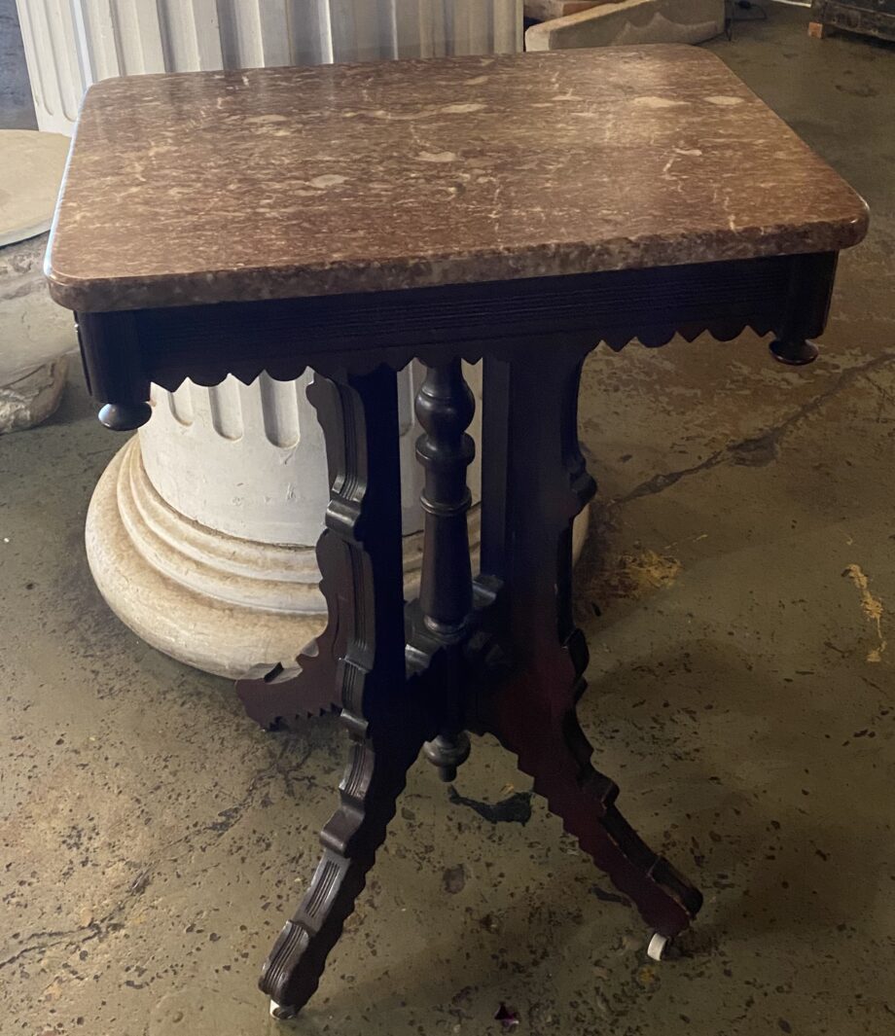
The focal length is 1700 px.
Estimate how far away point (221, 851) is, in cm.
193.7
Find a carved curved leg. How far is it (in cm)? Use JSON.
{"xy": [358, 668], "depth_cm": 168.0}
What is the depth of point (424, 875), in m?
1.914
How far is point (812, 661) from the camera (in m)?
2.210
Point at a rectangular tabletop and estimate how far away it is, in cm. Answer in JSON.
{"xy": [432, 176], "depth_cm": 147.4}
